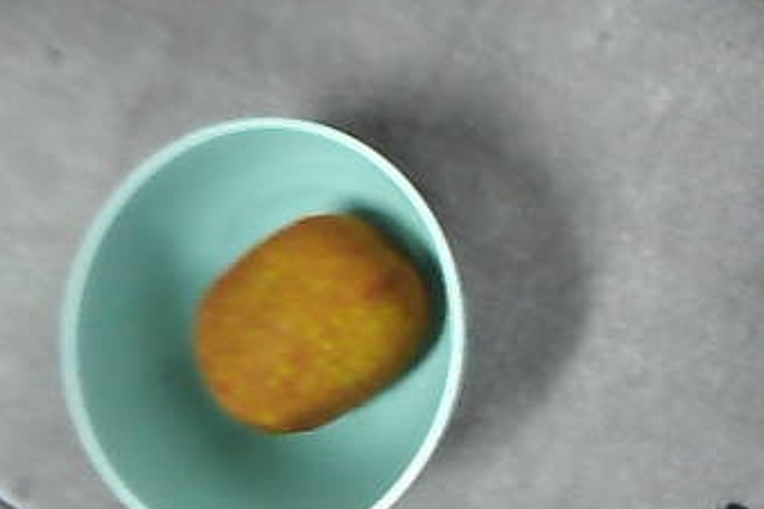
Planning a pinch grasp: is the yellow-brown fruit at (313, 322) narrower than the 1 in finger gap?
no
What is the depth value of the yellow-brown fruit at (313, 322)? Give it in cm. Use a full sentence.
Looking through the camera, the yellow-brown fruit at (313, 322) is about 28 cm away.
